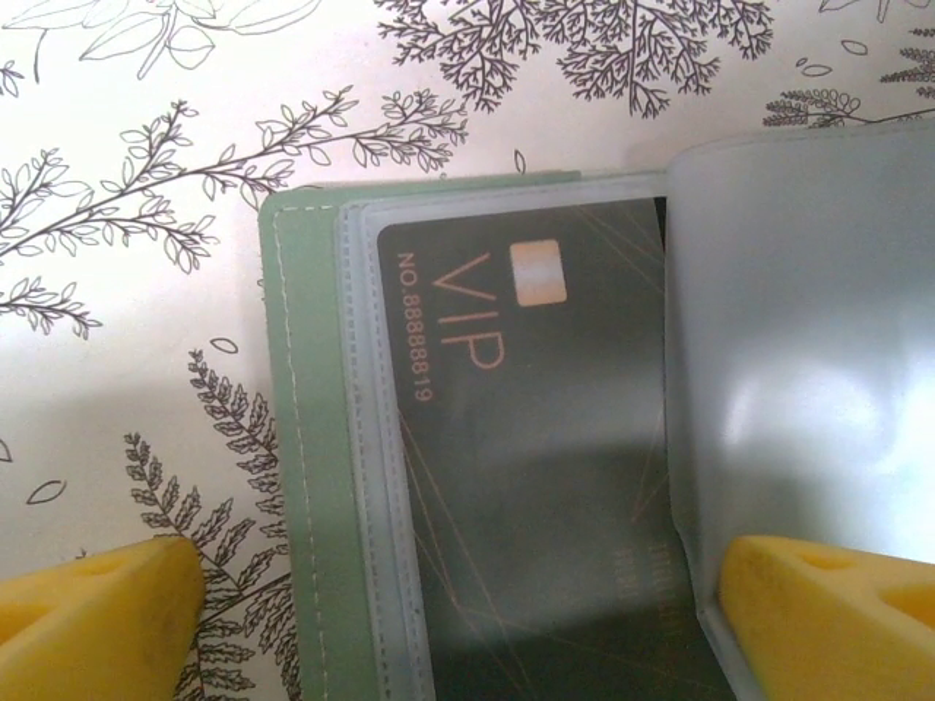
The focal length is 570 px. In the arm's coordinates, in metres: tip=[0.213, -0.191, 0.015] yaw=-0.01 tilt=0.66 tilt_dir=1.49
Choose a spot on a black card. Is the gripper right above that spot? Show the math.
Black card: pixel (523, 314)
Where the gripper would land: (483, 559)
Gap right in the image ~ 0.007 m
Gap up in the image ~ 0.040 m
Image right, in the arm's axes = (cos(yaw), sin(yaw)) = (cos(-0.01), sin(-0.01)) = (1.000, -0.010)
Image up, in the arm's axes = (-sin(yaw), cos(yaw)) = (0.010, 1.000)
Move = gap right * image right + gap up * image up = 0.007 * (1.000, -0.010) + 0.040 * (0.010, 1.000) = (0.007, 0.040) m
Goal = tip + move = (0.213, -0.191) + (0.007, 0.040) = (0.220, -0.151) m
Length of the move = sqrt(0.007**2 + 0.040**2) = 0.041 m
Lined up (within 0.02 m)? 0.041 >= 0.02, so no
